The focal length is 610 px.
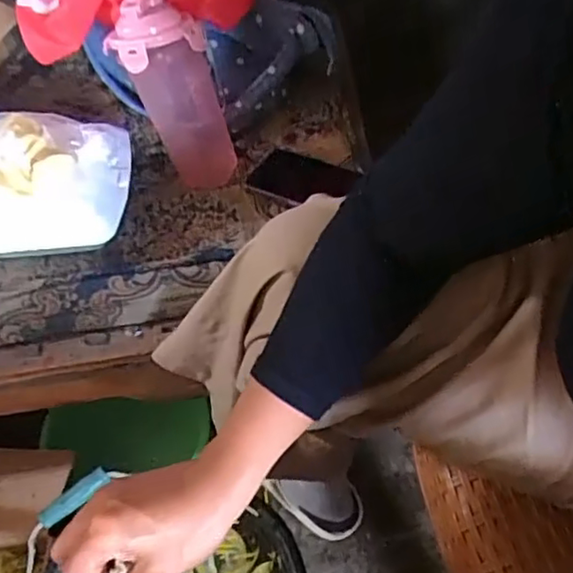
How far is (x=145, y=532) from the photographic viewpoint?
0.37 meters

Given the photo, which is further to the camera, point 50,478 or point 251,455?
point 50,478

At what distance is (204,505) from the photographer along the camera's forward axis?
1.237ft

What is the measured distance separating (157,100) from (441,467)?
50.3 centimetres

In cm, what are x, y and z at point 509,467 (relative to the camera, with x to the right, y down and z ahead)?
(18.3, 14.8, 48.4)

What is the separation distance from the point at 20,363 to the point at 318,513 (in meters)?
0.40

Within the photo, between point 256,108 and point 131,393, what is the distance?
0.37 meters

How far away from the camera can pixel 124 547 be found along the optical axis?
0.37 m

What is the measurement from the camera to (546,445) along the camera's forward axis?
45.8 cm

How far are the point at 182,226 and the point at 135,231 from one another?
5.8 centimetres

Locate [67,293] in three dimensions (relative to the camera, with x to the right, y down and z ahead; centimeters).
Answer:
(-23.0, 0.9, 66.6)

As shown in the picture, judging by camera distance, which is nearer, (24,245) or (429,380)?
(429,380)

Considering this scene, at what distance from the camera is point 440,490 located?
559 mm

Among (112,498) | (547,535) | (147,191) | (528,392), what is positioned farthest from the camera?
(147,191)

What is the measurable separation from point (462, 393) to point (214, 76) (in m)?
0.45

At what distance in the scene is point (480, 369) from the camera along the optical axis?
45.7cm

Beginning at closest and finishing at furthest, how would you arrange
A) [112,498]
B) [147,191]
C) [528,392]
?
[112,498]
[528,392]
[147,191]

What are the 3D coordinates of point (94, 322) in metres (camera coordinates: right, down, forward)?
(-0.207, 0.040, 0.681)

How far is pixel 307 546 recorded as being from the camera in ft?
2.68

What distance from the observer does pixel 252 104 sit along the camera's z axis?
73.8cm

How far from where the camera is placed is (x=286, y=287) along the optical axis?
485 mm

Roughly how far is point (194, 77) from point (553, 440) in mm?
528

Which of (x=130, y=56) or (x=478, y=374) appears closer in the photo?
(x=478, y=374)
